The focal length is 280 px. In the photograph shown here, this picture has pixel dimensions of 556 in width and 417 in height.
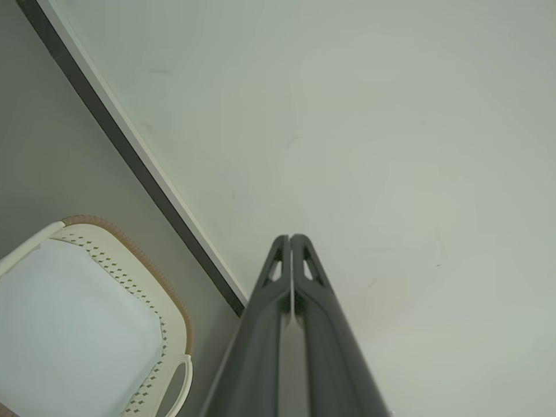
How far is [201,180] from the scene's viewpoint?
2.136 feet

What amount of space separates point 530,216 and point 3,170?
965 mm

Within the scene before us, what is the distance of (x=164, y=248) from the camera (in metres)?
0.685

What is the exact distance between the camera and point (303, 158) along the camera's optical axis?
58.6 centimetres

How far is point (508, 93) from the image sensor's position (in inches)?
18.32

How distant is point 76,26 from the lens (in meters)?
0.522

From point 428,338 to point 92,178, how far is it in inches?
37.83

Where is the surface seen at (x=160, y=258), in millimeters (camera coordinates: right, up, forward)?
(-274, -116, 660)

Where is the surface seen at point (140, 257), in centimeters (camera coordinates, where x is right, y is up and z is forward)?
(-21.3, -7.6, 43.7)

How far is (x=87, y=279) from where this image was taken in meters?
0.424

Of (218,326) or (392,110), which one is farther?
(218,326)

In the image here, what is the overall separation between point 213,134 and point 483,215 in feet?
1.955

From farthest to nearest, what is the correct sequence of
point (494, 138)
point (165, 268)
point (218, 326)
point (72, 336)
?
point (218, 326) → point (165, 268) → point (494, 138) → point (72, 336)

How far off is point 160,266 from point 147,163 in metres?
0.237

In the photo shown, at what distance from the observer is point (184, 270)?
0.722 metres

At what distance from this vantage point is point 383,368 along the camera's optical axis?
0.913 m

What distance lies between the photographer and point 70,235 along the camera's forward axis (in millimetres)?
388

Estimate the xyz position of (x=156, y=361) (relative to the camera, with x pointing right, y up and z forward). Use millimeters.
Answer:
(-211, -265, 477)

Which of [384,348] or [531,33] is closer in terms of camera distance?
[531,33]

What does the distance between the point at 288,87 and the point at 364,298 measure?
0.568 meters

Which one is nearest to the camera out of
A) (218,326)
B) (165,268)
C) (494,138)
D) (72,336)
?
(72,336)

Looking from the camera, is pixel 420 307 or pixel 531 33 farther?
pixel 420 307

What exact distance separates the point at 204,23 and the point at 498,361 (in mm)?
1175
